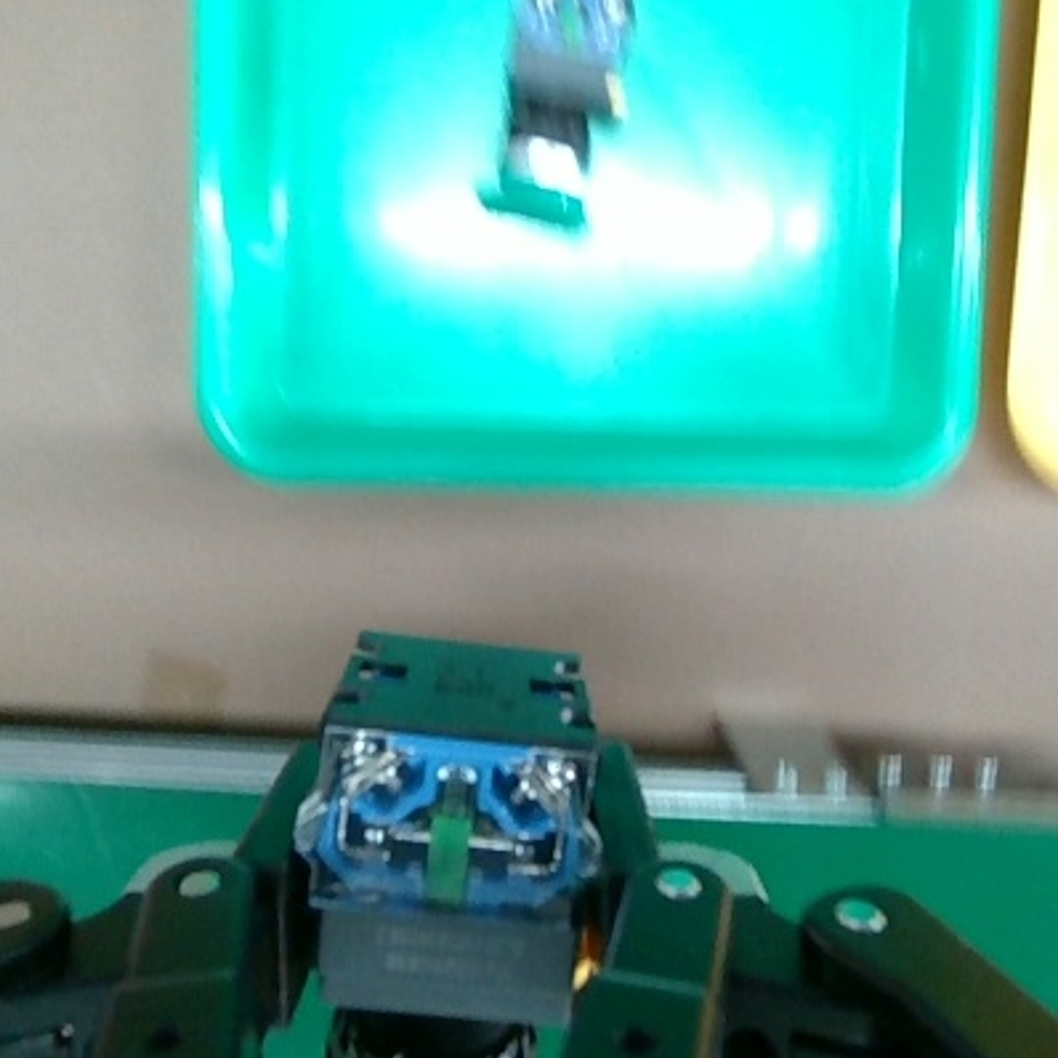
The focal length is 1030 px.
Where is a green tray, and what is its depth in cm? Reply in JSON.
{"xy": [756, 317], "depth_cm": 35.0}
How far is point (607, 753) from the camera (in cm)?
15.4
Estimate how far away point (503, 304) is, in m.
0.352
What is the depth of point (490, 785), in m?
0.123
